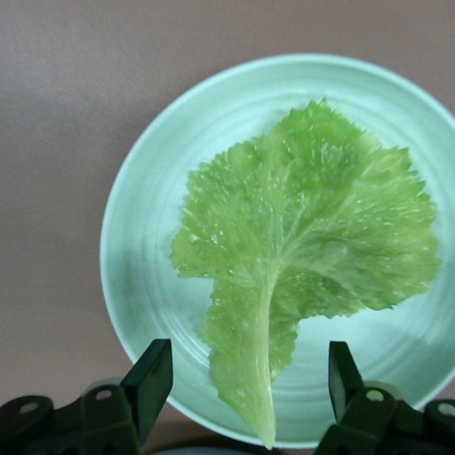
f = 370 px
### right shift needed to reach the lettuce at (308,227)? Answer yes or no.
yes

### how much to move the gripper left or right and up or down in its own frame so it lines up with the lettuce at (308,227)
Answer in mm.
28 millimeters to the right, 62 millimeters up

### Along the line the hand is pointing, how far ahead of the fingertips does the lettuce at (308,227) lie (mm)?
26 millimeters

